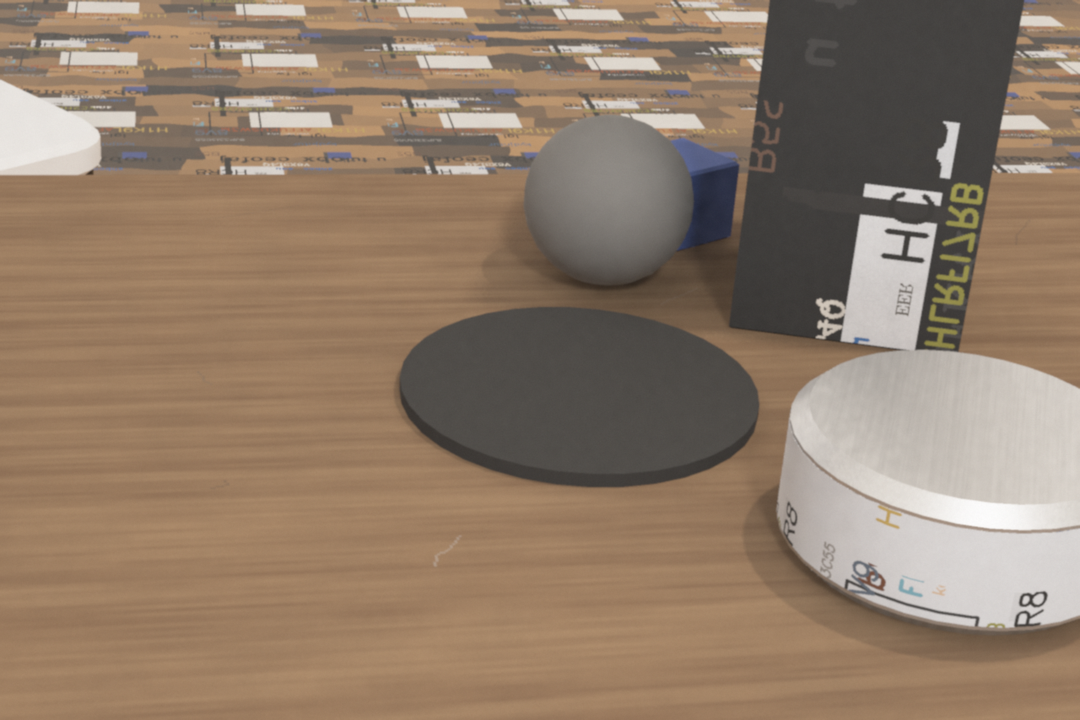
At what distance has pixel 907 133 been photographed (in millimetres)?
531

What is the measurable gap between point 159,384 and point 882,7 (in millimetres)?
225

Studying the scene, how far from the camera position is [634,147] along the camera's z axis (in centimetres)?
56.1

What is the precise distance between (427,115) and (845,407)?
2.436 metres

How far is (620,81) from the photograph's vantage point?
3058mm

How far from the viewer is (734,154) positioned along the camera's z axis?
2.780 m

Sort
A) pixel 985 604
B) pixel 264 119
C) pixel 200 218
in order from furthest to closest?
pixel 264 119
pixel 200 218
pixel 985 604

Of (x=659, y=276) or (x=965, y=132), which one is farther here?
(x=659, y=276)

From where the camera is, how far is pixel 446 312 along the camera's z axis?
0.564 m

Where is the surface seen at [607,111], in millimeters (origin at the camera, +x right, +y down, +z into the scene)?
(105, -389, 2916)

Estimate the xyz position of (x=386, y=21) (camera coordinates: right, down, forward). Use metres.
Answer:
(-0.270, -0.595, 3.271)

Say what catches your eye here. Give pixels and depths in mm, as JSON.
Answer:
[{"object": "can", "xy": [938, 490], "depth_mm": 416}]

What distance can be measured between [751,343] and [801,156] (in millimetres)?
59

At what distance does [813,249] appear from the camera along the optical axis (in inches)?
21.70

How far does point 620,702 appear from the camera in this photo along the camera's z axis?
0.396 metres

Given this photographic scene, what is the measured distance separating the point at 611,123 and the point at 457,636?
0.682 feet

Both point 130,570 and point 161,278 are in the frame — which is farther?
point 161,278

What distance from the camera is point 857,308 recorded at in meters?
0.557
